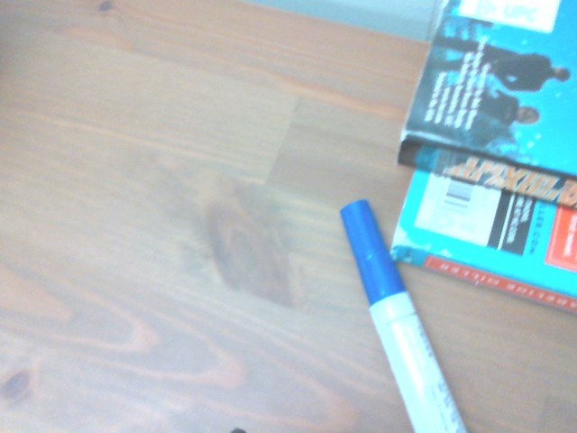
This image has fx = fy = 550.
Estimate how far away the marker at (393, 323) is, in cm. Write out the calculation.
Real size ~ 1.7 cm
Opposite edges: (377, 330), (416, 314)
Size in pixels = sqrt((416 - 377)**2 + (330 - 314)**2) = 42 px
Depth = focal length * real size / size in pixels = 550 * 1.7 / 42 = 22.3 cm
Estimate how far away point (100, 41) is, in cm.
28.4
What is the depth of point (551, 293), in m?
0.216
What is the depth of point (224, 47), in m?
0.277
